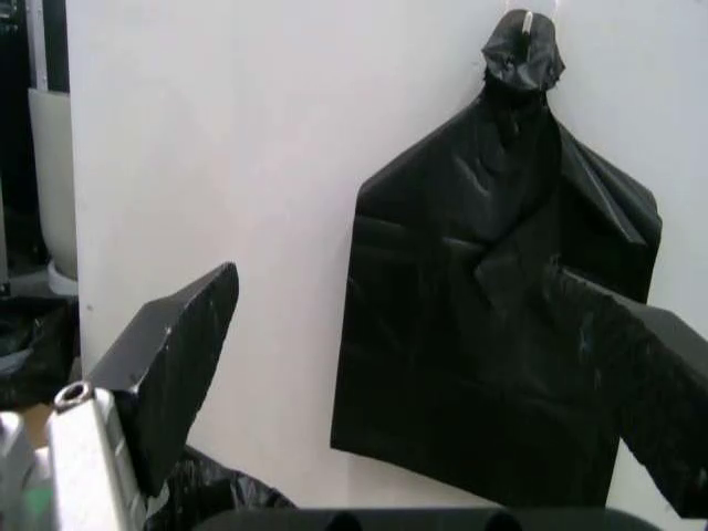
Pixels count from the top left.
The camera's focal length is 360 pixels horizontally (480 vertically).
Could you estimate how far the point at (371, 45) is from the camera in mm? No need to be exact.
449 mm.
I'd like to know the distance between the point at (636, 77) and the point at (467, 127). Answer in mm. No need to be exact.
167 mm.
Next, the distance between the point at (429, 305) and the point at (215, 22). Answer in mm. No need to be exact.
437 mm.
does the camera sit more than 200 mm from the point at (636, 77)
Yes.
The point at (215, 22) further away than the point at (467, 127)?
Yes.
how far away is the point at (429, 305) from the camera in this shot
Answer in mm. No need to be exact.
418 mm.
